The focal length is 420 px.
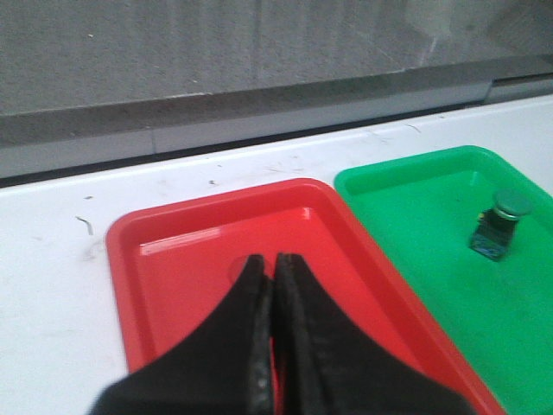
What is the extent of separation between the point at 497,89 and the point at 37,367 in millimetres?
770

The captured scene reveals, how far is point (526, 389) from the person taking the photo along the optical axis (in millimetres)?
370

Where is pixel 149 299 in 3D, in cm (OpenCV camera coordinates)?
(-12.4, 10.7, 41.0)

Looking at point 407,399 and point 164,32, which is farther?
point 164,32

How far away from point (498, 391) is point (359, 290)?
0.474ft

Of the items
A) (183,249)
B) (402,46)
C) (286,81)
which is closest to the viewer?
(183,249)

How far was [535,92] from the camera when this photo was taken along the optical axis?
78.8 cm

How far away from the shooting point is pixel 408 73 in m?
0.63

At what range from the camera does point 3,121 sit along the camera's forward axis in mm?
460

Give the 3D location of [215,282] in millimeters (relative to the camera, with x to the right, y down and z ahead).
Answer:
(-63, 96, 432)

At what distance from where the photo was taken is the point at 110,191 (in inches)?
20.48

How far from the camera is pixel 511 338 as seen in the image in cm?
40.9

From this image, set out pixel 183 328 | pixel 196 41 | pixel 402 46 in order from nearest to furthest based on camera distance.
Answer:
pixel 183 328, pixel 196 41, pixel 402 46

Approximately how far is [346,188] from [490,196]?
7.81 inches

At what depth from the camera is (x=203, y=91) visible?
0.53 metres

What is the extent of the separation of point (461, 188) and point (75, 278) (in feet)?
1.58

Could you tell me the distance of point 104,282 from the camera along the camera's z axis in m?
0.42

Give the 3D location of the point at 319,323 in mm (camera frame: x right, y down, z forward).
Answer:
(8, 26, 82)

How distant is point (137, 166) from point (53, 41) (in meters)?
0.21

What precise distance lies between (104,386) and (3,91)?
0.35 m

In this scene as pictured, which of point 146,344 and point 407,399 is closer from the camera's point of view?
point 407,399

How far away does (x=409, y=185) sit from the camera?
574 millimetres

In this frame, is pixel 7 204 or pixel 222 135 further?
pixel 222 135
